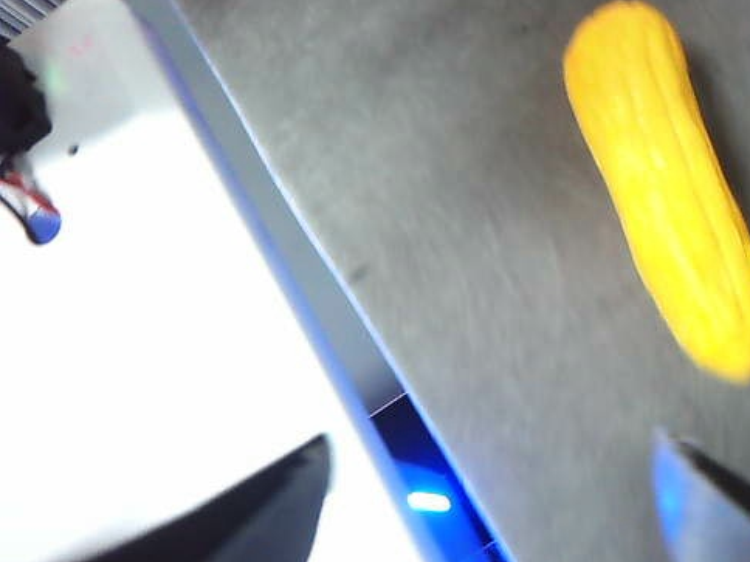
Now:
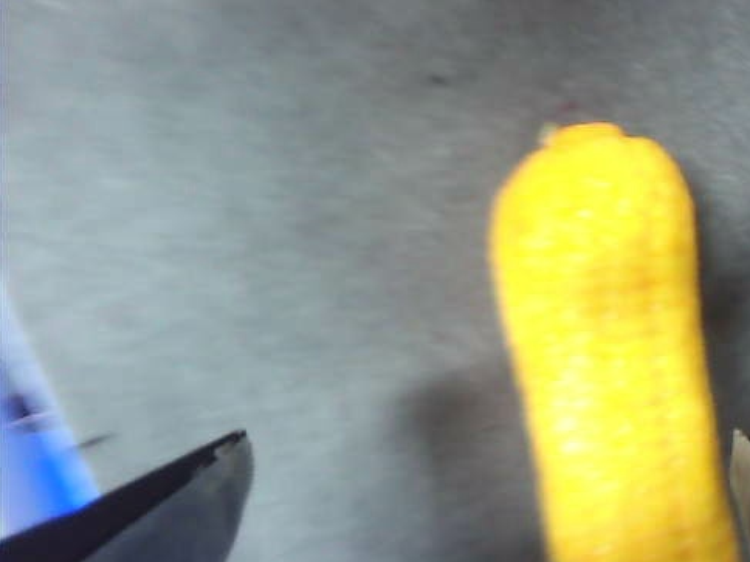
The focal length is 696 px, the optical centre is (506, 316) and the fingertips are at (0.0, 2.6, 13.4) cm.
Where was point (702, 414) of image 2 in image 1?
[711, 160]
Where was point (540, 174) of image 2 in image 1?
[584, 38]
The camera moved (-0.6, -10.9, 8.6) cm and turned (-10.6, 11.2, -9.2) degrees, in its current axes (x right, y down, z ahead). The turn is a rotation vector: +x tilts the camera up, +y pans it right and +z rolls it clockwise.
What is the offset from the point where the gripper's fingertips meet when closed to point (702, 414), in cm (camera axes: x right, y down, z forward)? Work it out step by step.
Match in image 1: (711, 160)
Lens distortion: small
Without the rotation = (711, 160) rotated by (10.6, -11.2, 9.2) degrees = (610, 53)
Shift in y = 53 - 414 = -361 px
Pixels from centre = 53 - 316 = -263 px
Depth = (focal length * move down - pixels from centre * move ahead) / shift = (696 * (-10.9) - (-263) * 8.6) / (-361) = (-7586.4 - (-2261.8)) / (-361) = -5324.6 / (-361) = 14.7 cm
Right of the camera = (x - centre x) * depth / focal length = (702 - 506) * 14.7 / 696 = 4.1 cm
Down from the camera = (y - centre y) * depth / focal length = (414 - 316) * 14.7 / 696 = 2.1 cm
From the fingertips = (right, down, depth) - fingertips = (4.1, 2.1, 14.7) - (0.0, 2.6, 13.4) = (4.1, -0.5, 1.3) cm
Between the fingers? no
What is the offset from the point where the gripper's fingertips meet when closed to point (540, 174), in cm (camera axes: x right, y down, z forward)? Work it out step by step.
Match in image 1: (584, 38)
Lens distortion: small
Without the rotation = (584, 38) rotated by (10.6, -11.2, 9.2) degrees = (507, -114)
Shift in y = -114 - 174 = -288 px
Pixels from centre = -114 - 316 = -430 px
Depth = (focal length * move down - pixels from centre * move ahead) / shift = (696 * (-10.9) - (-430) * 8.6) / (-288) = (-7586.4 - (-3698)) / (-288) = -3888.4 / (-288) = 13.5 cm
Right of the camera = (x - centre x) * depth / focal length = (540 - 506) * 13.5 / 696 = 0.7 cm
Down from the camera = (y - centre y) * depth / focal length = (174 - 316) * 13.5 / 696 = -2.8 cm
From the fingertips = (right, down, depth) - fingertips = (0.7, -2.8, 13.5) - (0.0, 2.6, 13.4) = (0.7, -5.4, 0.1) cm
Between the fingers? no
